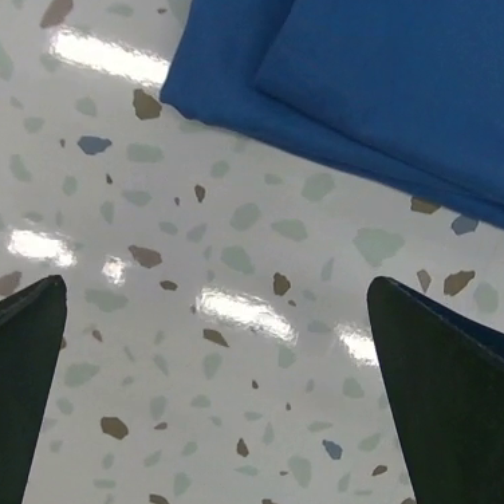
Q: In this picture, the cloth at <438, 47> is left of the gripper or right? Answer in a sentence.
A: To bring the tool in line with the cloth at <438, 47>, nudge it right.
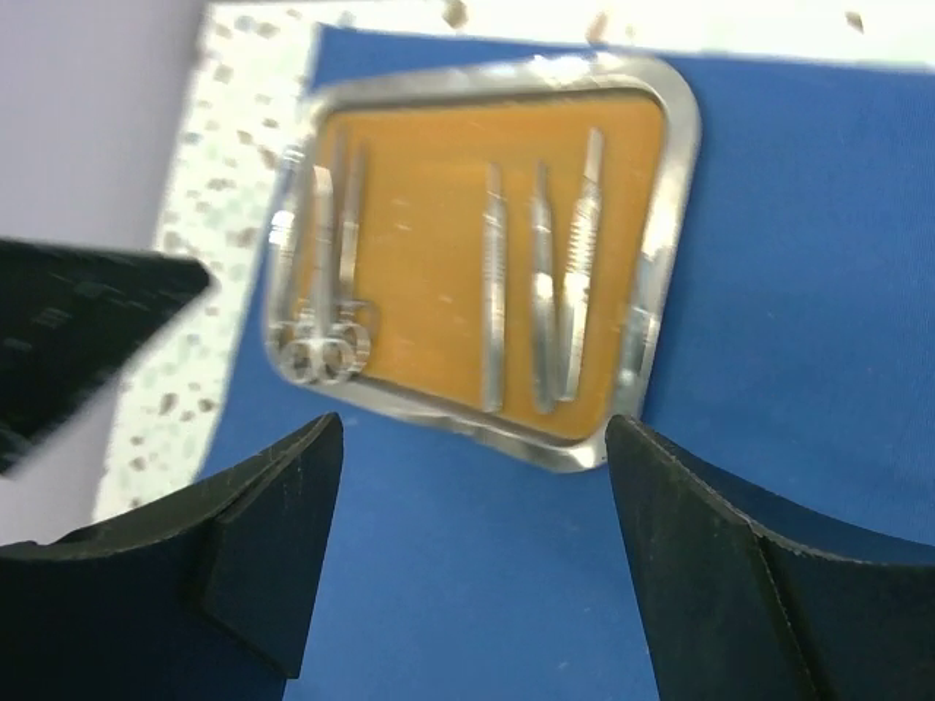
Q: In this picture, the tray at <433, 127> is left of the gripper or right? Answer in a sentence.
A: To bring the tool in line with the tray, nudge it left.
